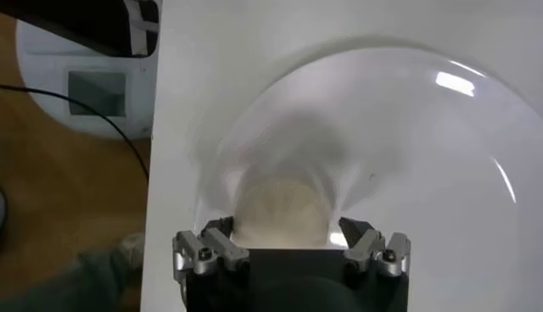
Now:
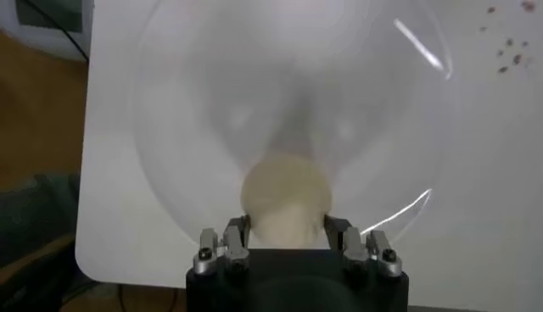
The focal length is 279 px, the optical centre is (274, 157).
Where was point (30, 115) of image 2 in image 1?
[74, 192]
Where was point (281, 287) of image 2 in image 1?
on the gripper
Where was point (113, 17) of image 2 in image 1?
[169, 145]
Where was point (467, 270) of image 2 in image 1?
out of view
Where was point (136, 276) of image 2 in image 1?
out of view
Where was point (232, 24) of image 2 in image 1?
[298, 141]
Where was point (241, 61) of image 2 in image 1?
[310, 179]
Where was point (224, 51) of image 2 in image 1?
[291, 171]
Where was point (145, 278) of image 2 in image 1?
out of view
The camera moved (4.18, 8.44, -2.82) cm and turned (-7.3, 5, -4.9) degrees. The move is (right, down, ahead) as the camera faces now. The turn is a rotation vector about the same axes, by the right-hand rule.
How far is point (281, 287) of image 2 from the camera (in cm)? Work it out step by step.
Same point in image 1: it moves with the camera, so can't triangulate
Estimated depth ≈ 13.8 cm
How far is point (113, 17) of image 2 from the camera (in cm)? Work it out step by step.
Same point in image 1: (169, 145)
Lens distortion: small
With the camera's turn undone = (169, 145) rotated by (7.3, -5, 4.9) degrees = (141, 97)
Parallax in y = 97 − 17 = 80 px
Pixels from centre = 97 − 157 = -60 px
Depth = (focal length × move down − pixels from centre × move ahead) / parallax = (279 × 8.44 − (-60) × (-2.82)) / 80 = (2354.76 − 169.2) / 80 = 2185.56 / 80 = 27.3 cm
